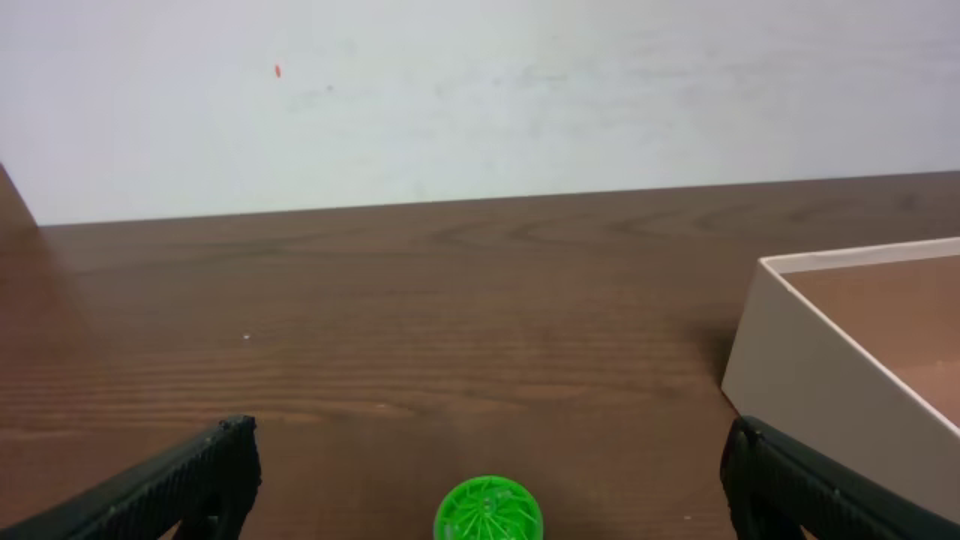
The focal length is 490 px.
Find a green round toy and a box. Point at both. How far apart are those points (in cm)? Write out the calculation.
Green round toy: pixel (488, 510), depth ≈ 22.8 cm
Box: pixel (842, 374), depth ≈ 21.6 cm
Difference in the image plane ≈ 17.2 cm
Depth difference = 22.8 - 21.6 = 1.2 cm
Distance = √(difference in the image plane² + depth difference²) = √(17.2² + 1.2²) = 17.2 cm
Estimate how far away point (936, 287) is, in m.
0.29
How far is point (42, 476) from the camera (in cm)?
29.2
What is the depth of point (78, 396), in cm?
34.9
